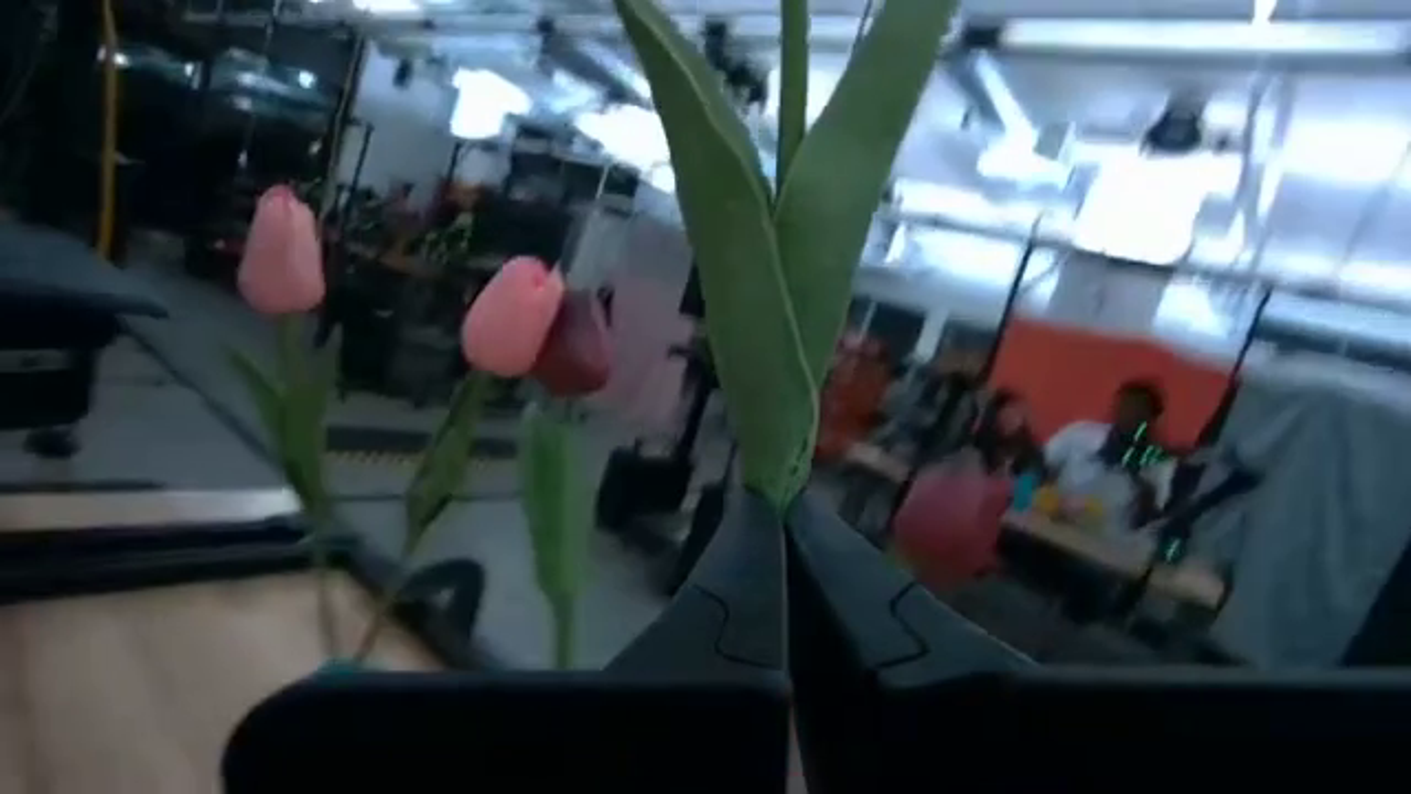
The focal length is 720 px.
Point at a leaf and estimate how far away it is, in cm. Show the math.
Pixel: (834, 179)
Edge pixels: (795, 158), (882, 189)
Apparent size = sqrt((882 - 795)^2 + (189 - 158)^2) = 92 px
Actual size: about 1.5 cm
Distance from the camera = focal length * actual size / apparent size = 720 * 1.5 / 92 = 11.7 cm
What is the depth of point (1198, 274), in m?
3.730
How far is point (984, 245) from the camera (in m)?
4.109
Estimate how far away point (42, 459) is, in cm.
108.1
